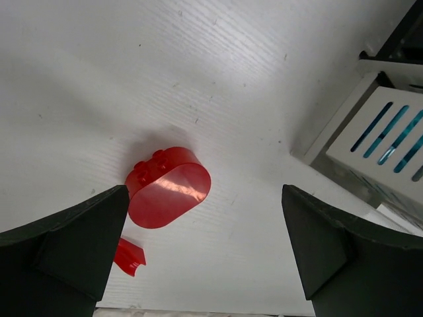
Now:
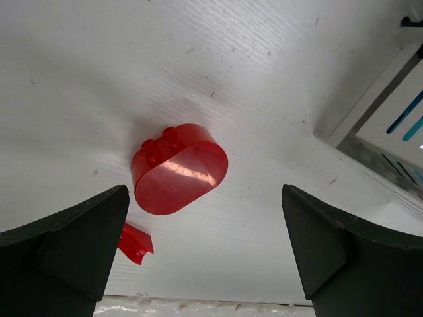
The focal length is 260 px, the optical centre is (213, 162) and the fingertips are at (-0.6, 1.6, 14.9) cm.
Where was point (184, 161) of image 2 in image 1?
[172, 180]
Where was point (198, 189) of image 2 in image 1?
[185, 204]
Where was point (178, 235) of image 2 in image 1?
[168, 248]
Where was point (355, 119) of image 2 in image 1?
[326, 138]
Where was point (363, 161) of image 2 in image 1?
[337, 176]
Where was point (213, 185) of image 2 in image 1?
[198, 201]
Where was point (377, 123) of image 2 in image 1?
[343, 142]
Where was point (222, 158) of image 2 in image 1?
[205, 177]
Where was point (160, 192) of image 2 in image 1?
[151, 208]
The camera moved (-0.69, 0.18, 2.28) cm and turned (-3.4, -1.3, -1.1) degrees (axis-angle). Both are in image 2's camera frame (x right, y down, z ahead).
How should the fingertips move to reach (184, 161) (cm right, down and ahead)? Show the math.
Match in image 1: (172, 180)
Lens distortion: small
Corrected for the turn = (172, 180) rotated by (3.4, 1.3, 1.1) degrees = (178, 164)
Shift in x = 178 - 184 = -6 px, too small to triangulate
Depth ≈ 15.7 cm
Right of the camera = (x - centre x) × depth / focal length = (184 - 213) × 15.7 / 260 = -1.8 cm
Down from the camera = (y - centre y) × depth / focal length = (161 - 162) × 15.7 / 260 = -0.1 cm
From the fingertips = (right, down, depth) - fingertips = (-1.8, -0.1, 15.7) - (-0.6, 1.6, 14.9) = (-1.2, -1.7, 0.8) cm
Would the fingertips close on that exact spot? no
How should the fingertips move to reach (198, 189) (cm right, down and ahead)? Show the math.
Match in image 1: (185, 204)
Lens distortion: small
Corrected for the turn = (185, 204) rotated by (3.4, 1.3, 1.1) degrees = (191, 188)
Shift in x = 191 - 198 = -7 px, too small to triangulate
Depth ≈ 16.9 cm
Right of the camera = (x - centre x) × depth / focal length = (198 - 213) × 16.9 / 260 = -1.0 cm
Down from the camera = (y - centre y) × depth / focal length = (189 - 162) × 16.9 / 260 = 1.8 cm
From the fingertips = (right, down, depth) - fingertips = (-1.0, 1.8, 16.9) - (-0.6, 1.6, 14.9) = (-0.4, 0.2, 2.0) cm
Would the fingertips close on that exact spot? maybe
